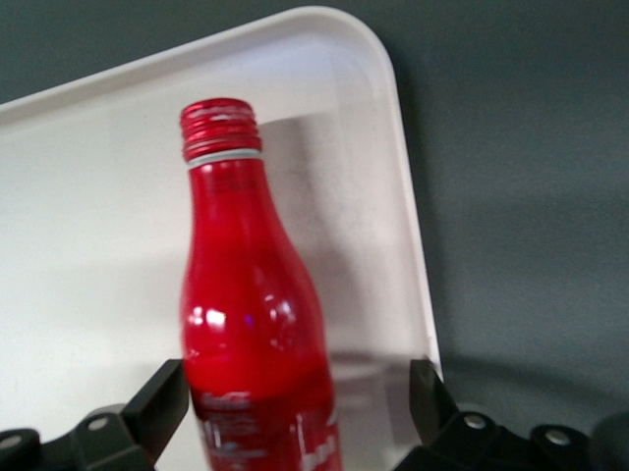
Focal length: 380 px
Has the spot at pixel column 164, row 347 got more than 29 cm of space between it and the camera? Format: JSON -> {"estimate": false}
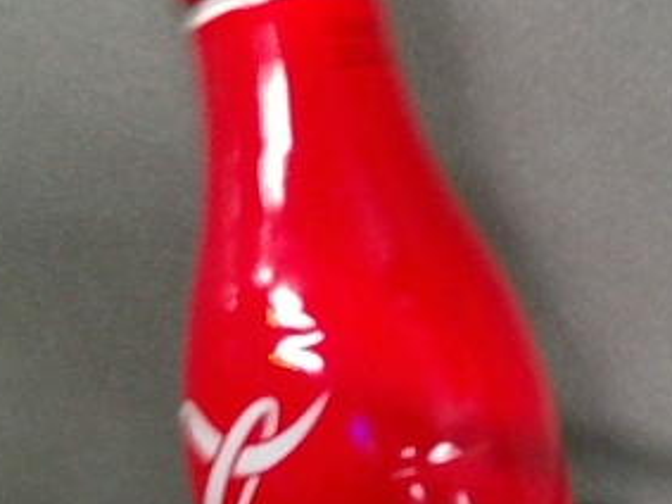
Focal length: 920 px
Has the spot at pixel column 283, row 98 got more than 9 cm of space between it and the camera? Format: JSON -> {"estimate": true}
